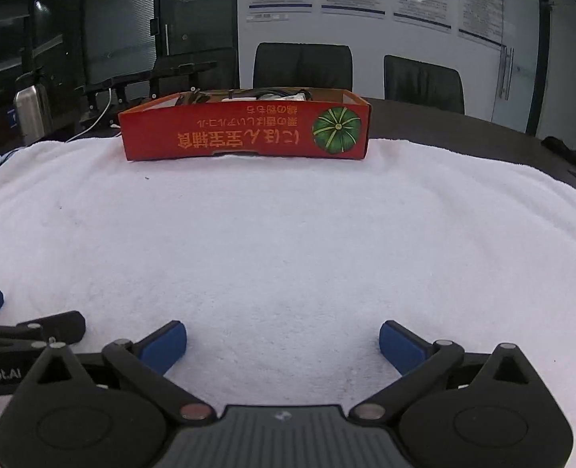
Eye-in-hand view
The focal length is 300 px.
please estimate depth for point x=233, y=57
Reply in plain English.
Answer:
Estimated at 1.33m.
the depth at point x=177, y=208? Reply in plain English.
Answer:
About 0.26m from the camera.
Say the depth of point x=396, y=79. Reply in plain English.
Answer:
I'd say 1.36m.
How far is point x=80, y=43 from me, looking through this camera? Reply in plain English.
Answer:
The depth is 2.39m.
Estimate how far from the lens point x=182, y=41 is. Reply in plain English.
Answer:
It's 2.49m away.
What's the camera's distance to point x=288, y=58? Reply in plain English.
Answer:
About 1.28m.
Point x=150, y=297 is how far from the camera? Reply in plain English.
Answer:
It's about 0.17m away.
